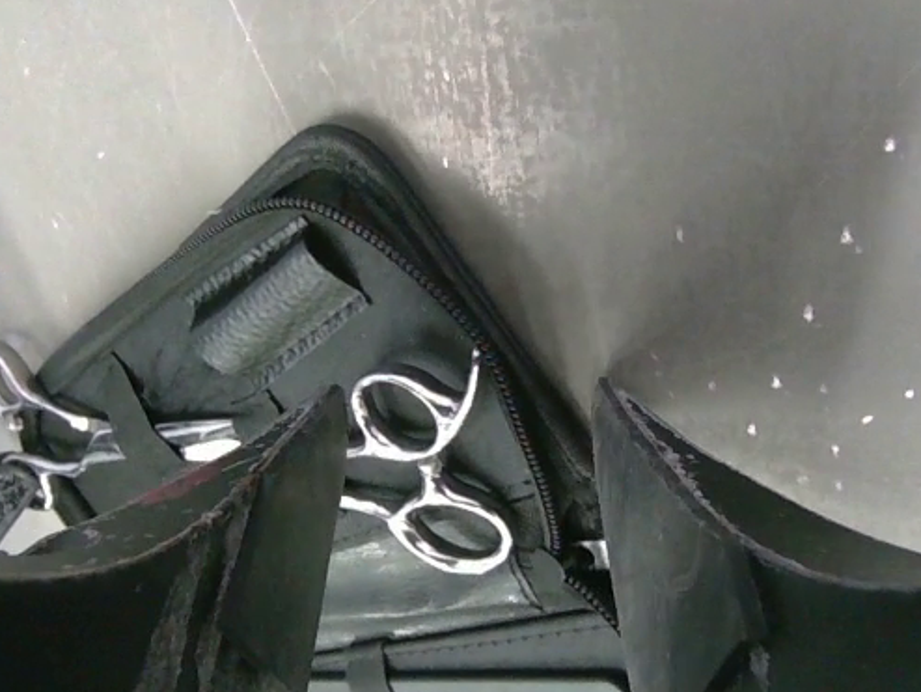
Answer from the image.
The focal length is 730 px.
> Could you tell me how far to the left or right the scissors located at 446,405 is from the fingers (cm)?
I'd say 0.6cm left.
